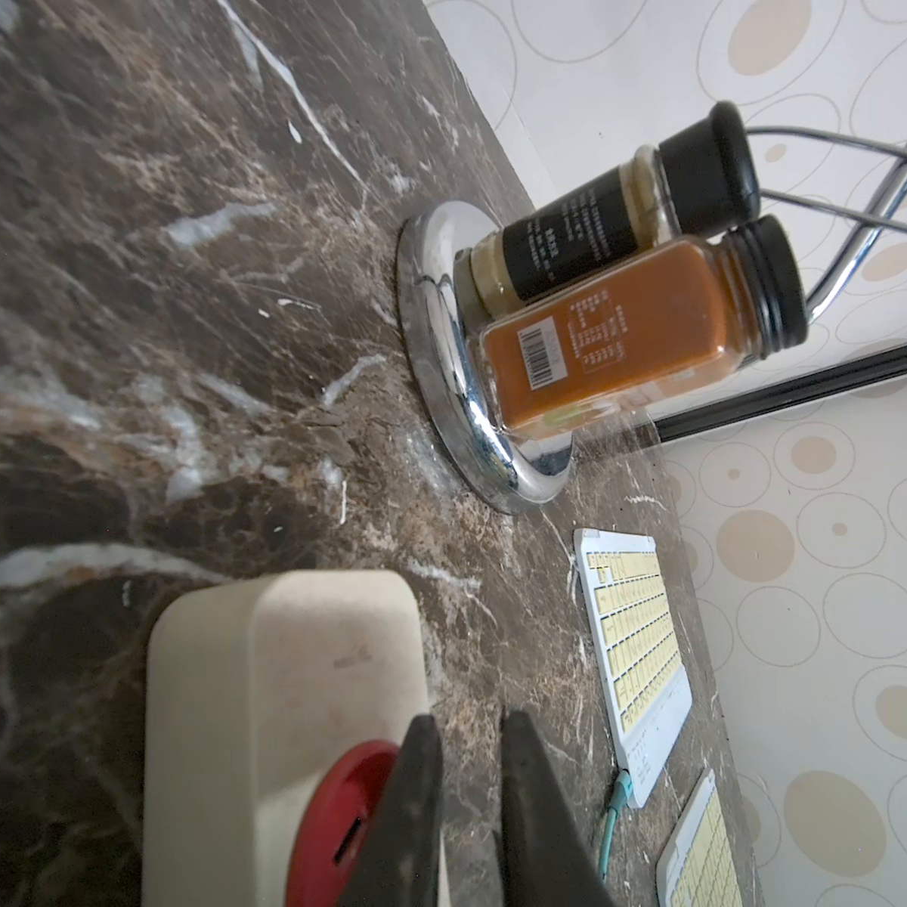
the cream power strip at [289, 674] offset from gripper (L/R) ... left by 0.03 m
